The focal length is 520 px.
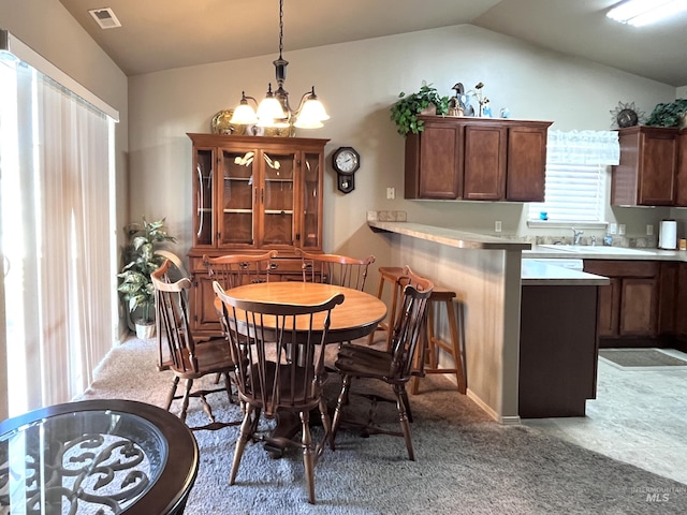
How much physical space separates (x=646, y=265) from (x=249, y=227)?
11.8 ft

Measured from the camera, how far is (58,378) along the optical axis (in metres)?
2.93

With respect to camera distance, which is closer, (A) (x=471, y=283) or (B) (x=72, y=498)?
(B) (x=72, y=498)

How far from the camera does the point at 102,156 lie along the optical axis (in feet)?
12.8

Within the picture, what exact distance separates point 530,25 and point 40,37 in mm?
4031

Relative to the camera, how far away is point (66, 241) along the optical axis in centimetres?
306

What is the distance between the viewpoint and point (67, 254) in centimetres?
308

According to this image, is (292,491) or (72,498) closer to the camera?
(72,498)

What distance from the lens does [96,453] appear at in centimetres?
149

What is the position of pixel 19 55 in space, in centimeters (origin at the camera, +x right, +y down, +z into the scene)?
(-145, -91, 233)

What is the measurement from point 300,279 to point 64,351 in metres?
2.01

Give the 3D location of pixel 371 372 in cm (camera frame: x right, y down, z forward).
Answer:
(14, 58, 260)

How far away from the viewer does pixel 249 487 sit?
2293 mm

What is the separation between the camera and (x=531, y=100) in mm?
5246

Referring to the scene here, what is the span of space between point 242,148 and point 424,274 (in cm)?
195

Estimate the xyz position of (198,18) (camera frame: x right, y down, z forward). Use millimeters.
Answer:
(-1020, -1676, 3643)

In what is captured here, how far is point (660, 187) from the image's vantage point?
5.06 metres

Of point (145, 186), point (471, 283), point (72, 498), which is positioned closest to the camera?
point (72, 498)

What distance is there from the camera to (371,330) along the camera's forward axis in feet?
8.40

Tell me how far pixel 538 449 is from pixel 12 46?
3.13 meters

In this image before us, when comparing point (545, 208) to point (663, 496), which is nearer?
point (663, 496)

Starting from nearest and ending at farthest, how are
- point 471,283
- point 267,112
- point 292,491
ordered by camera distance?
point 292,491, point 267,112, point 471,283

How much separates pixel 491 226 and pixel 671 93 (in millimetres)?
2332
